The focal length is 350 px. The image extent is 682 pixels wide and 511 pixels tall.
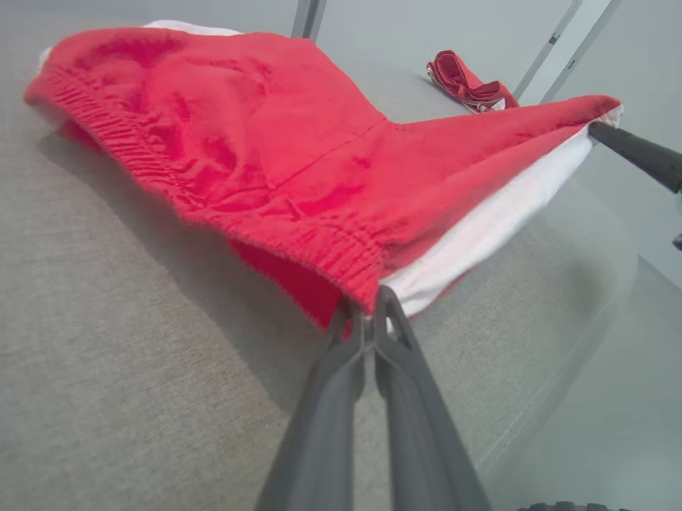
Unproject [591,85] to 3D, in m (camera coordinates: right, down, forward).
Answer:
(0.877, -0.602, 1.151)

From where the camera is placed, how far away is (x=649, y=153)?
0.757ft

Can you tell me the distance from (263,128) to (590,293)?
12.22 inches

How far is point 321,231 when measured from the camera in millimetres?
109

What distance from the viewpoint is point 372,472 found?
5.35 inches

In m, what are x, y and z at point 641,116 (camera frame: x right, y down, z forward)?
(0.995, -0.469, 1.063)

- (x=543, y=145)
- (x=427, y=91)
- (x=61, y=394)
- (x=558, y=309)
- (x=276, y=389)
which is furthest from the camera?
(x=427, y=91)

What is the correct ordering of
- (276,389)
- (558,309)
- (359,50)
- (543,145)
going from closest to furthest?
(276,389) < (543,145) < (558,309) < (359,50)

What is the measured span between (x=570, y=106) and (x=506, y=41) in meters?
1.06

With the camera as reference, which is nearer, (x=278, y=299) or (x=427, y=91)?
(x=278, y=299)

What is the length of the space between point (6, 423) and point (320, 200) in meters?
0.15

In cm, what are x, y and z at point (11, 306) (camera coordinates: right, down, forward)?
(-11.3, 1.7, 12.5)

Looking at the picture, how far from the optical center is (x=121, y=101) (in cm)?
17.0

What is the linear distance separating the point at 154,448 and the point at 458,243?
0.13 meters

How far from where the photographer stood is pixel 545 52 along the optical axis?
1219mm

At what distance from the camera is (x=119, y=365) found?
125 millimetres

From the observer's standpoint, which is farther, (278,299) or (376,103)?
(376,103)

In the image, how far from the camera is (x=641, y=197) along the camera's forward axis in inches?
42.31

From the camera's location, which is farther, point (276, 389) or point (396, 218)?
point (276, 389)

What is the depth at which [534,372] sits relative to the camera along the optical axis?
0.695 feet

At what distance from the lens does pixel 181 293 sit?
0.490 ft

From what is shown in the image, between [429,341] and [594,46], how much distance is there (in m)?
1.45

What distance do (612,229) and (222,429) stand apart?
0.51 meters
